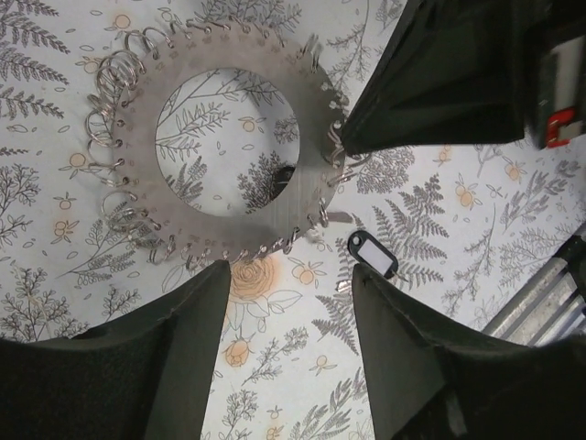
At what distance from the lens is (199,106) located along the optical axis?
231 mm

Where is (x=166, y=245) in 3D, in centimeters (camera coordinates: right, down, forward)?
(-8.3, 1.3, 22.8)

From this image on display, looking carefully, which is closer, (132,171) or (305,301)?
(132,171)

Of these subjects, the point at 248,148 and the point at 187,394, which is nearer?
the point at 187,394

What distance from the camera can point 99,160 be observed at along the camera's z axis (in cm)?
21.5

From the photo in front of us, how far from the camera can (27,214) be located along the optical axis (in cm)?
20.5

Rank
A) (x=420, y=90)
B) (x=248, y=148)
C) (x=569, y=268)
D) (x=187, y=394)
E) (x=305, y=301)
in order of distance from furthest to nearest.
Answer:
(x=569, y=268), (x=305, y=301), (x=248, y=148), (x=420, y=90), (x=187, y=394)

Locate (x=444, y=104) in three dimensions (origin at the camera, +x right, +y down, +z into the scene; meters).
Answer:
(0.062, -0.050, 0.147)

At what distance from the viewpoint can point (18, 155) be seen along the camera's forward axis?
0.663ft

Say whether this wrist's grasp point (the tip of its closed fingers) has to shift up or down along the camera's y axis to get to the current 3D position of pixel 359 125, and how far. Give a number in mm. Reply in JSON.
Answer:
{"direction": "up", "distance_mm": 66}

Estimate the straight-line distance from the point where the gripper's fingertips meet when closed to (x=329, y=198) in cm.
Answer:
8.6

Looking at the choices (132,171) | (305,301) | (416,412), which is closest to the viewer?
(416,412)

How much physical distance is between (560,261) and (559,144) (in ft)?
0.886

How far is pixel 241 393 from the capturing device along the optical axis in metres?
0.253

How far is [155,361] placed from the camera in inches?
2.84

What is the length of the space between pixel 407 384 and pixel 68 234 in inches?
8.37

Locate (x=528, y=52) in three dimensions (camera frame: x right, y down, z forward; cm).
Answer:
(7.6, -5.6, 11.5)

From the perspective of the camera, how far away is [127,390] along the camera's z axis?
0.199 ft

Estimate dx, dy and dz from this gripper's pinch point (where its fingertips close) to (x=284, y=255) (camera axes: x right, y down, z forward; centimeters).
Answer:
(-0.4, 0.3, 10.6)

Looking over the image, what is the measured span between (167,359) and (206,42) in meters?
0.201

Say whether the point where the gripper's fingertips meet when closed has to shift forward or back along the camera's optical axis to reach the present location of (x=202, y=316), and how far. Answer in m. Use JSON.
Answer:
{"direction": "back", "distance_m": 0.043}

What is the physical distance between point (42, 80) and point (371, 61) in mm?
216

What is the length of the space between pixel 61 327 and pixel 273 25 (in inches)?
9.37

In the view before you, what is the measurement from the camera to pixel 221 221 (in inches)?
8.99

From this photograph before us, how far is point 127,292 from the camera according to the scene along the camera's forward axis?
225mm

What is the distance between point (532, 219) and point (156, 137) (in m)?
0.330

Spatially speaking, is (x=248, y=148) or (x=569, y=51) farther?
(x=248, y=148)
